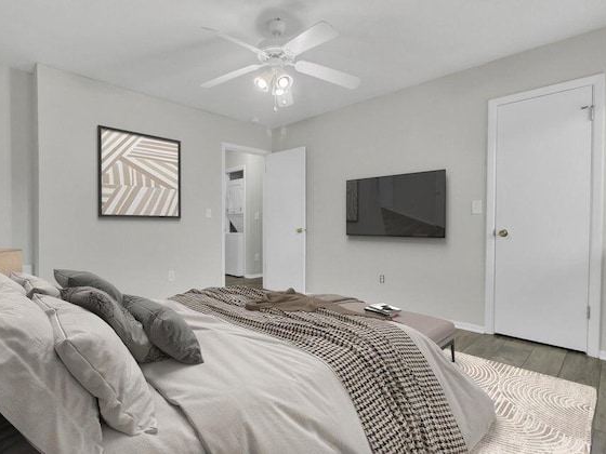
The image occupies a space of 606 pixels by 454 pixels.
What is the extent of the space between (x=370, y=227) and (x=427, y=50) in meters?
1.91

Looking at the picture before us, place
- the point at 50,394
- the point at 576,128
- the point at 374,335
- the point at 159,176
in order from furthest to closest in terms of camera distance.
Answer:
the point at 159,176
the point at 576,128
the point at 374,335
the point at 50,394

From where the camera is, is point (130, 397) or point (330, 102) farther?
point (330, 102)

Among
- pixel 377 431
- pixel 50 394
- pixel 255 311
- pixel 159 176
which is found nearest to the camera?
pixel 50 394

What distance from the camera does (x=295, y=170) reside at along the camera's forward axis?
16.2 feet

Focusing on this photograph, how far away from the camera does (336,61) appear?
3177 millimetres

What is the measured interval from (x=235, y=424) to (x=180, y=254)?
353cm

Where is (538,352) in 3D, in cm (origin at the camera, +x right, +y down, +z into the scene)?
(192, 103, 290)

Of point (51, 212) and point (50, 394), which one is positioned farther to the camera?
point (51, 212)

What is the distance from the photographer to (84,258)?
11.3 ft

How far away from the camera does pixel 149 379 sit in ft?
3.64

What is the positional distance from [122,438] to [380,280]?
139 inches

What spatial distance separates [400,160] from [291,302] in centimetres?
250

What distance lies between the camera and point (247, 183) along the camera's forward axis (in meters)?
6.95

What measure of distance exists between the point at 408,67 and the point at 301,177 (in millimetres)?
2011

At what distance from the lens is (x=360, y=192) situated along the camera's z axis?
4.22m

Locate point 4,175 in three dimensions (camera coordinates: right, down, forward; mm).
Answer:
(-2812, -485, 3130)

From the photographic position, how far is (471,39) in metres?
2.88

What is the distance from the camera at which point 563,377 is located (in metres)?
2.44

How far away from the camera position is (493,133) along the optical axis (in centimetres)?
329

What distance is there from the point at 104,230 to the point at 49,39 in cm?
180

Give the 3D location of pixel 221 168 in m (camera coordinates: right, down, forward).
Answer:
(-1.12, -0.81, 4.66)

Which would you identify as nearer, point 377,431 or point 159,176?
point 377,431
